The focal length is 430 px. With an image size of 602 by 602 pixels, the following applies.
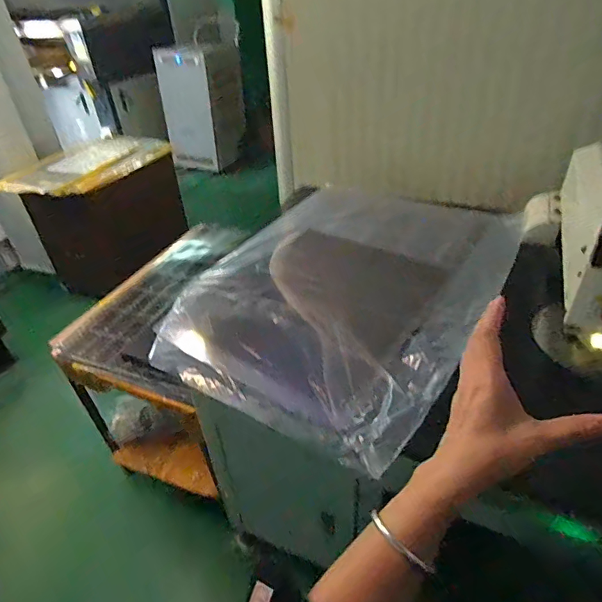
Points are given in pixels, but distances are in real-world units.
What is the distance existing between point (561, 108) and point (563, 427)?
989mm

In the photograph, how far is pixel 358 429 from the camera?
536 mm

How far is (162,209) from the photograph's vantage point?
6.932 feet

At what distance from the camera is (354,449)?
521 millimetres

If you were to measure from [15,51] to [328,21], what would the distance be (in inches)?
68.16

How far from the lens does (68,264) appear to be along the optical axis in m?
2.03

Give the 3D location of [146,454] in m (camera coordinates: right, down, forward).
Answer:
(-0.455, 0.451, 1.267)

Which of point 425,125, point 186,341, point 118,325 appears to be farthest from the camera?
point 425,125

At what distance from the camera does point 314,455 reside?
52.4cm

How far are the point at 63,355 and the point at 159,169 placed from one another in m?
1.33

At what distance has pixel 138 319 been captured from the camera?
3.649ft

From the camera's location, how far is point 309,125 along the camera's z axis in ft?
4.14

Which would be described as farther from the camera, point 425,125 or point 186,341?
point 425,125

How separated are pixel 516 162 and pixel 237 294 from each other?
2.851ft

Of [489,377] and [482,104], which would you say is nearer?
[489,377]

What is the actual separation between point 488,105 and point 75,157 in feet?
6.65

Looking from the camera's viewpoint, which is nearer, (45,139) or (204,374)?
(204,374)

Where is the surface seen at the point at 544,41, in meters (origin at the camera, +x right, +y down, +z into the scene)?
(0.546, -0.582, 0.968)

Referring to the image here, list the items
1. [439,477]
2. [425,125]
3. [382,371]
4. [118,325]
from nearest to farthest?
[439,477], [382,371], [118,325], [425,125]

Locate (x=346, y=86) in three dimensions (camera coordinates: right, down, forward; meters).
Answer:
(0.124, -0.589, 1.181)

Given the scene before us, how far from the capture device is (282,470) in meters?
0.52

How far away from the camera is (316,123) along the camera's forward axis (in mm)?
1254

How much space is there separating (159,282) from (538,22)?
1.14 metres
